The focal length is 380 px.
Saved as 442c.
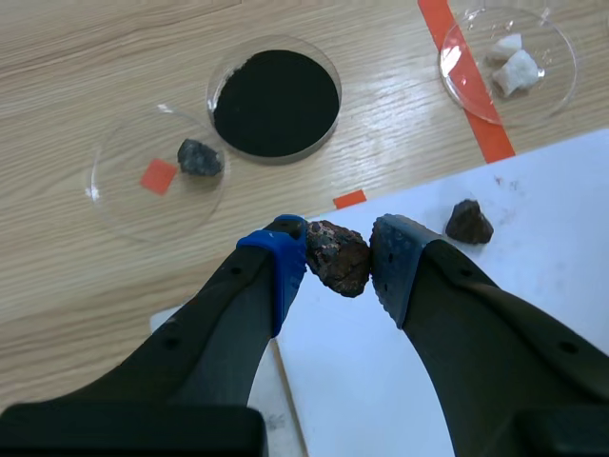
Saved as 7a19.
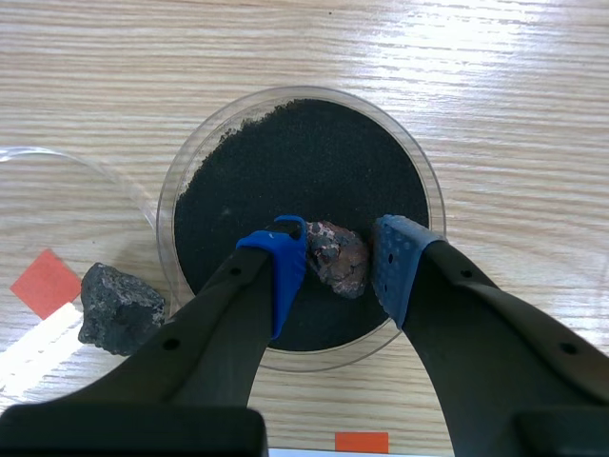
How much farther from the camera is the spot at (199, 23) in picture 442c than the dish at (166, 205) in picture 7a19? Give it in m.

0.145 m.

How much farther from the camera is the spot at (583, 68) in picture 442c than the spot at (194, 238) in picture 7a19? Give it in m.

0.121 m.

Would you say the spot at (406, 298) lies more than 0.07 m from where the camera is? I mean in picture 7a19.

Yes.

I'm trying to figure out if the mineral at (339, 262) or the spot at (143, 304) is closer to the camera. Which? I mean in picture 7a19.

The spot at (143, 304).

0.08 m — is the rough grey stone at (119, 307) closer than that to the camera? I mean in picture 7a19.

No.

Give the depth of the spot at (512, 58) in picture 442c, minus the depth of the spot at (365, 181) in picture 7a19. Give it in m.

0.110 m.

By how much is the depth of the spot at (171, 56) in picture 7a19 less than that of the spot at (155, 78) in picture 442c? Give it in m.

0.141 m.

